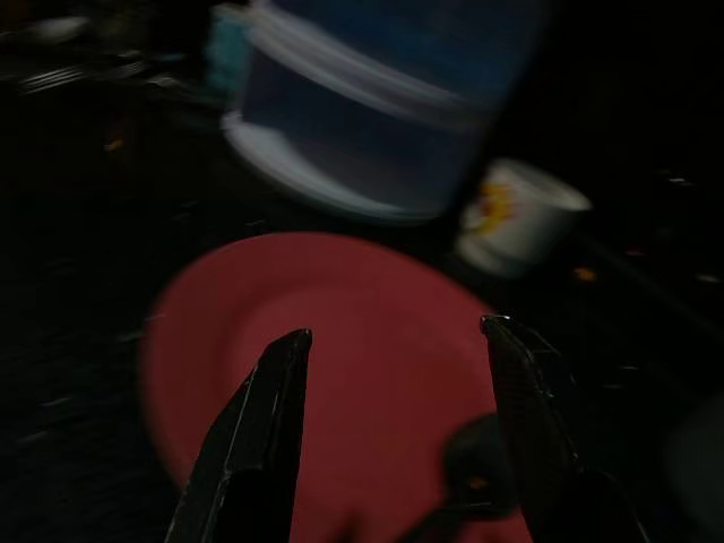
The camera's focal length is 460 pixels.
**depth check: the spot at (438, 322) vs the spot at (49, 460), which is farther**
Looks like the spot at (438, 322).

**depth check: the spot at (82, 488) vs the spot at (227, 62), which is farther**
Looks like the spot at (227, 62).

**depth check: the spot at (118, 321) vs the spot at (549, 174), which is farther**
Looks like the spot at (549, 174).

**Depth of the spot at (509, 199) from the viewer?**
Close to 14.2 inches.

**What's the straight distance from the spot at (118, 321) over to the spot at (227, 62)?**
It's about 15.4 inches.

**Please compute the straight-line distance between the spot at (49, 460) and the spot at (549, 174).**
They're about 16.7 inches apart.

